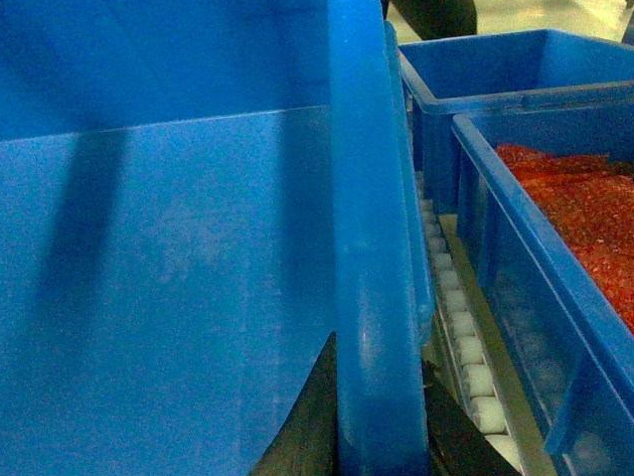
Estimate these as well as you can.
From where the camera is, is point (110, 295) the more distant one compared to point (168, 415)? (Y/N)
Y.
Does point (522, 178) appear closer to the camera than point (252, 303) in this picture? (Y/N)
N.
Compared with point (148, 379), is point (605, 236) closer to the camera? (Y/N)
N.
